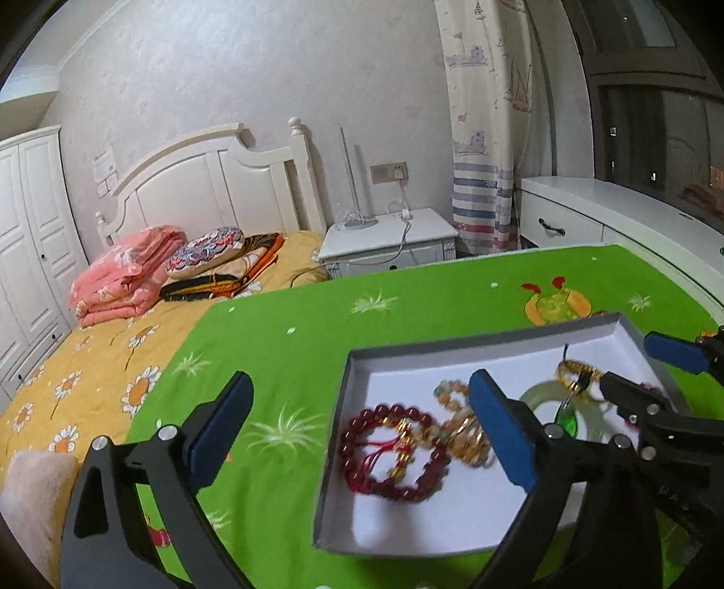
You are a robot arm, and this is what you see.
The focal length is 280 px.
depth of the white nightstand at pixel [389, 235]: 1.049 meters
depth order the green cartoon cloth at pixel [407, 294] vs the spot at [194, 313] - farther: the spot at [194, 313]
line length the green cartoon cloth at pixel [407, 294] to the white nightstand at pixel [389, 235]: 0.722 meters
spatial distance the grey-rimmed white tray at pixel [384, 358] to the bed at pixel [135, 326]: 1.104 meters
